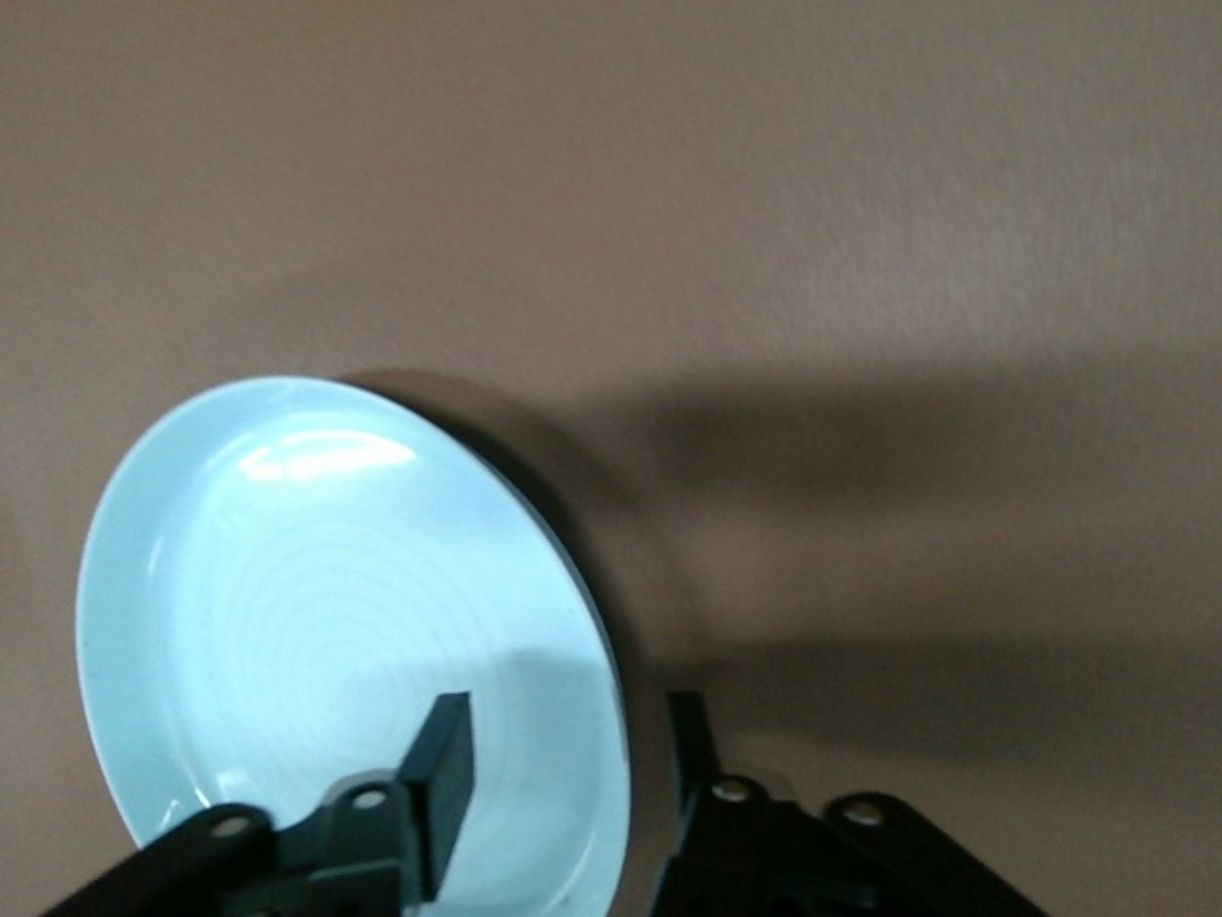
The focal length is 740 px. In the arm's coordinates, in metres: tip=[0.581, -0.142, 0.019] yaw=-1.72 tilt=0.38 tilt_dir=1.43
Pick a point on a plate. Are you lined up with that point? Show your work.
Plate: at (308, 564)
Where the gripper would land: (604, 690)
Offset right in the picture ≈ -0.095 m
Offset up in the picture ≈ 0.024 m
Picture right, in the arm's axes = (cos(yaw), sin(yaw)) = (cos(-1.72), sin(-1.72)) = (-0.149, -0.989)
Picture up, in the arm's axes = (-sin(yaw), cos(yaw)) = (0.989, -0.149)
Move = offset right × picture right + offset up × picture up = -0.095 × (-0.149, -0.989) + 0.024 × (0.989, -0.149) = (0.038, 0.090) m
New position = tip + move = (0.581, -0.142) + (0.038, 0.090) = (0.619, -0.052) m
Length of the move = √(0.038² + 0.090²) = 0.098 m
Lined up (within 0.02 m)? 0.098 ≥ 0.02, so no
